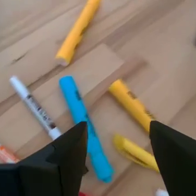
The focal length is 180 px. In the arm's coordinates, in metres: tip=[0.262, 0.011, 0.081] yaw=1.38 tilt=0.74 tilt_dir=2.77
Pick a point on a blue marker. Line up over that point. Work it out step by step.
Blue marker: pixel (96, 149)
Where the gripper would land: (102, 146)
Gap right in the image ≈ -0.006 m
Gap up in the image ≈ -0.003 m
Image right, in the arm's axes = (cos(yaw), sin(yaw)) = (cos(1.38), sin(1.38)) = (0.190, 0.982)
Image up, in the arm's axes = (-sin(yaw), cos(yaw)) = (-0.982, 0.190)
Move = gap right × image right + gap up × image up = -0.006 × (0.190, 0.982) + (-0.003) × (-0.982, 0.190) = (0.002, -0.006) m
Goal = tip + move = (0.262, 0.011) + (0.002, -0.006) = (0.264, 0.005) m
Length of the move = √(0.002² + (-0.006)²) = 0.006 m
Already lined up (within 0.02 m)? 0.006 < 0.02, so yes
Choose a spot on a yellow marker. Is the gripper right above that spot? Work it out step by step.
Yellow marker: pixel (136, 152)
Where the gripper would land: (102, 146)
Gap right in the image ≈ 0.038 m
Gap up in the image ≈ -0.006 m
Image right, in the arm's axes = (cos(yaw), sin(yaw)) = (cos(1.38), sin(1.38)) = (0.190, 0.982)
Image up, in the arm's axes = (-sin(yaw), cos(yaw)) = (-0.982, 0.190)
Move = gap right × image right + gap up × image up = 0.038 × (0.190, 0.982) + (-0.006) × (-0.982, 0.190) = (0.013, 0.036) m
Goal = tip + move = (0.262, 0.011) + (0.013, 0.036) = (0.275, 0.047) m
Length of the move = √(0.013² + 0.036²) = 0.038 m
Lined up (within 0.02 m)? 0.038 ≥ 0.02, so no
